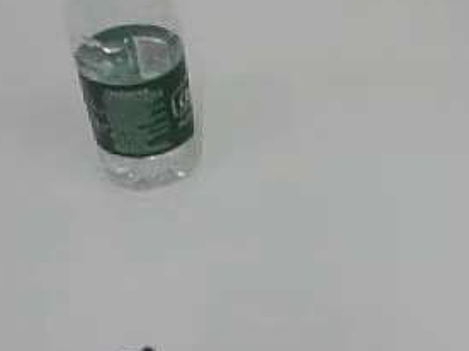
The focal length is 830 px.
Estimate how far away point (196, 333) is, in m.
0.432
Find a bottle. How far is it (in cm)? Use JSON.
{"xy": [121, 16], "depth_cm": 42.6}
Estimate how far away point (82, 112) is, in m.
0.554
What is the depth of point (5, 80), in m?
0.574
